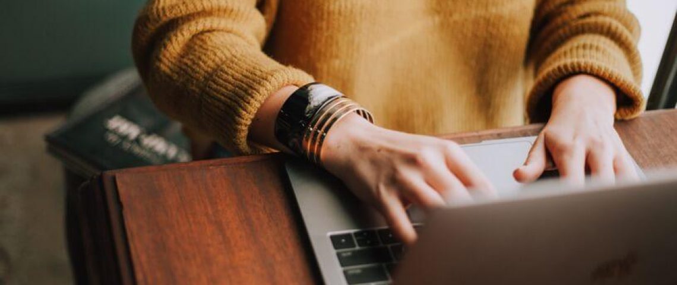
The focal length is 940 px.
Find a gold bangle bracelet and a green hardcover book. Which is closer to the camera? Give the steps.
Gold bangle bracelet: at (320, 123), depth ≈ 74.2 cm
Green hardcover book: at (117, 130), depth ≈ 129.6 cm
Depths: 74.2 < 129.6
Closer to the camera: gold bangle bracelet
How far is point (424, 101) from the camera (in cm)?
99.0
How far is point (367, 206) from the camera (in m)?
0.710
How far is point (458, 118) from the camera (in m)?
1.015
